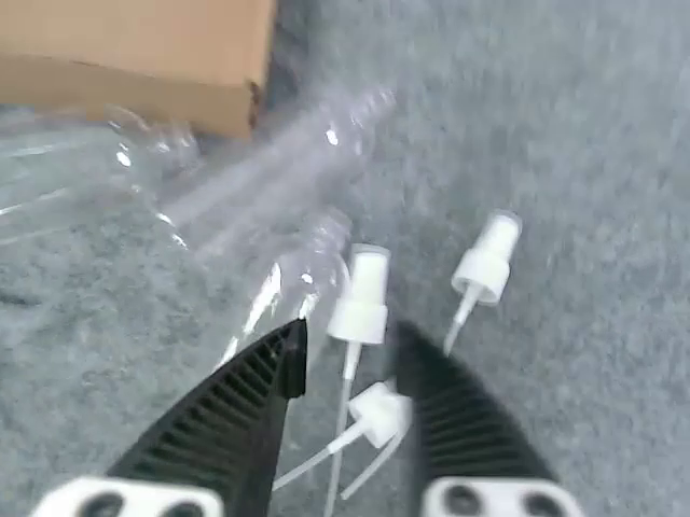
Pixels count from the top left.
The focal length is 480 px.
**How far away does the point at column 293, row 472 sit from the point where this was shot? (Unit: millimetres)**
Approximately 210 mm.

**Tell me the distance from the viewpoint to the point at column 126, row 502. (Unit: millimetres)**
Approximately 72 mm.

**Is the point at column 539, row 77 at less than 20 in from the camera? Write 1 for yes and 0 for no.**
1

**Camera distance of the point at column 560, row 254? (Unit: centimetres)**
Approximately 25.1 cm.

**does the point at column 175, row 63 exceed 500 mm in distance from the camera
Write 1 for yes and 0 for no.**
0

